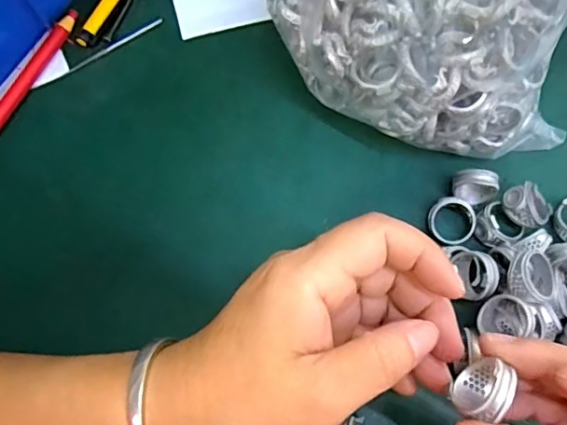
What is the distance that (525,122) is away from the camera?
0.957 feet

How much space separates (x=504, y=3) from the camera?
0.799 ft

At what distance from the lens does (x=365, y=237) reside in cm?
19.5

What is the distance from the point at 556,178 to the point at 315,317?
19.5 cm

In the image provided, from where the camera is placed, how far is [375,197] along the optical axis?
303 millimetres

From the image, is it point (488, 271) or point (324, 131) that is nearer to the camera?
point (488, 271)

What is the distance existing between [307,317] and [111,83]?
0.211 meters

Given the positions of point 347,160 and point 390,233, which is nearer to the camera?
point 390,233

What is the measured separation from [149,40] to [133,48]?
0.011 meters

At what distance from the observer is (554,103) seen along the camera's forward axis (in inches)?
12.49

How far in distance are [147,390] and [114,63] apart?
209mm

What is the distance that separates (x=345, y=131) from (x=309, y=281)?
14.9cm

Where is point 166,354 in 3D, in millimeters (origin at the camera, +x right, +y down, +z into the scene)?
(-45, 55, 211)

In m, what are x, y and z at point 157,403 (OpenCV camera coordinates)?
(-0.046, 0.069, 0.199)

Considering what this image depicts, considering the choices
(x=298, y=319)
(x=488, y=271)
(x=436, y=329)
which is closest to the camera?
(x=298, y=319)

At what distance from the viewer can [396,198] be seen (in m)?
0.301

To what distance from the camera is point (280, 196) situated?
30.6 cm

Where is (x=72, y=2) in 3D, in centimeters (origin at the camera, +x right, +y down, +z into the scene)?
(-12.9, -12.8, 33.9)

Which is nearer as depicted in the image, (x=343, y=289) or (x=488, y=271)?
(x=343, y=289)

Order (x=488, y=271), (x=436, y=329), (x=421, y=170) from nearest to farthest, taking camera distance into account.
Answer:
(x=436, y=329), (x=488, y=271), (x=421, y=170)

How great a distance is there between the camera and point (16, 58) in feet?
1.066

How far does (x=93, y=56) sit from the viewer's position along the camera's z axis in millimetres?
331

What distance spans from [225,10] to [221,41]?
2.1 centimetres
